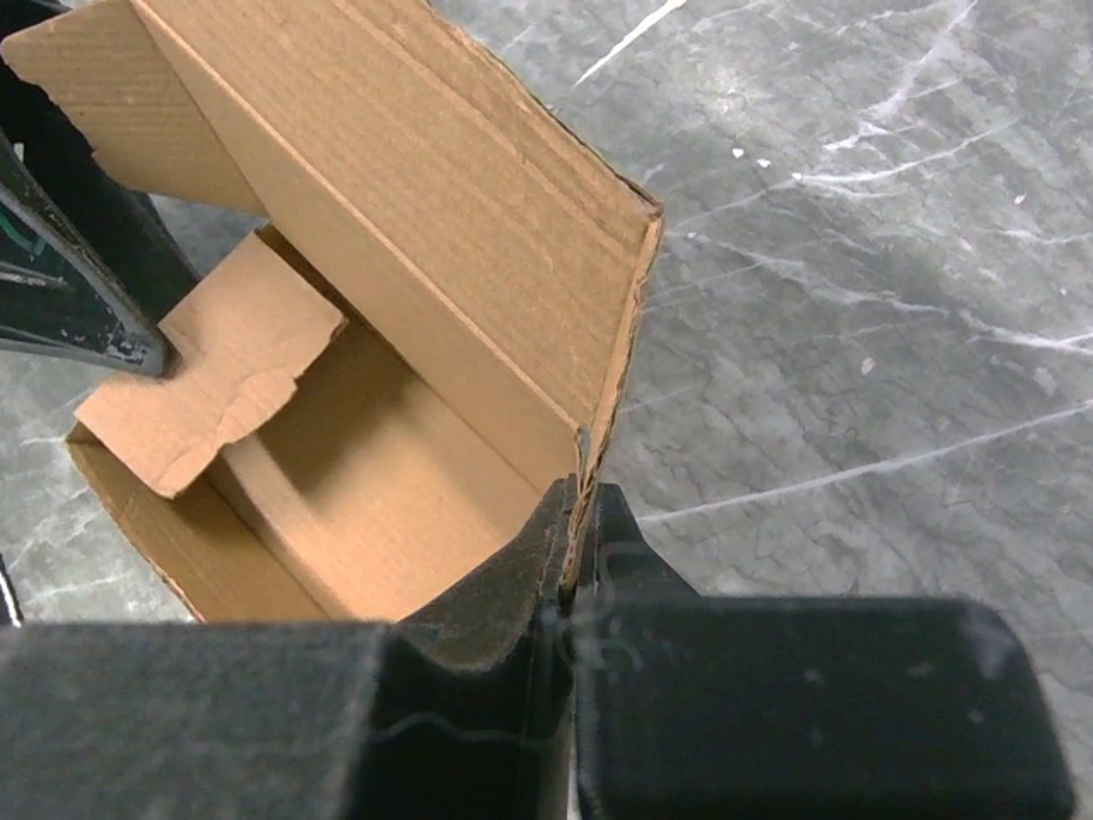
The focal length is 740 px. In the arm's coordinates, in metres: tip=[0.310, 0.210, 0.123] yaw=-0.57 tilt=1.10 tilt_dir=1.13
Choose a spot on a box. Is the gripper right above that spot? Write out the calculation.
Box: pixel (485, 323)
Going straight down, the gripper lands at: (687, 526)
Error right in the picture ≈ -0.012 m
Error up in the picture ≈ 0.030 m
Picture right, in the arm's axes = (cos(yaw), sin(yaw)) = (cos(-0.57), sin(-0.57)) = (0.842, -0.540)
Picture up, in the arm's axes = (-sin(yaw), cos(yaw)) = (0.540, 0.842)
Move = error right · picture right + error up · picture up = -0.012 · (0.842, -0.540) + 0.030 · (0.540, 0.842) = (0.006, 0.032) m
New position = tip + move = (0.310, 0.210) + (0.006, 0.032) = (0.316, 0.242) m
Length of the move = √(0.006² + 0.032²) = 0.033 m
Lined up (within 0.02 m)? 0.033 ≥ 0.02, so no
